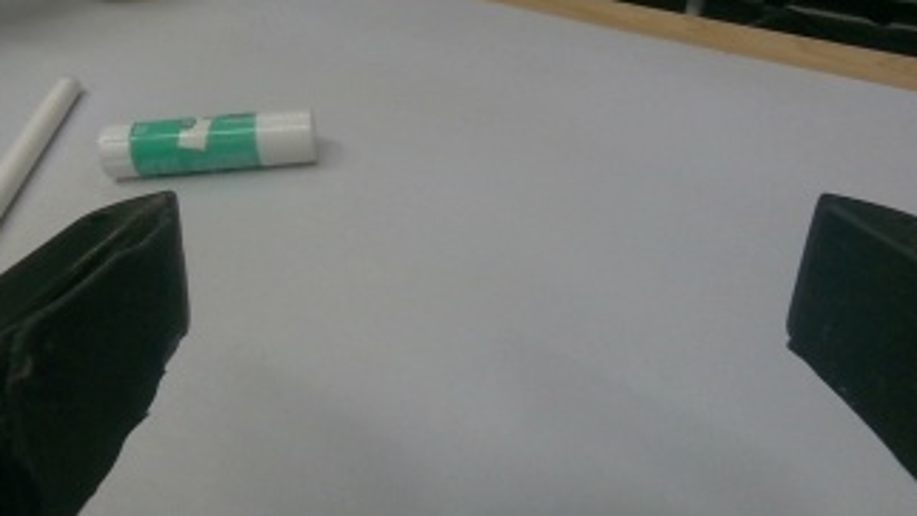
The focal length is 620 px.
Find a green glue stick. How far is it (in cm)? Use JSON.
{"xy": [240, 141], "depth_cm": 28.0}
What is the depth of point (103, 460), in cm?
6.8
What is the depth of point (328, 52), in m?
0.393
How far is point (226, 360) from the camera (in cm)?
20.9
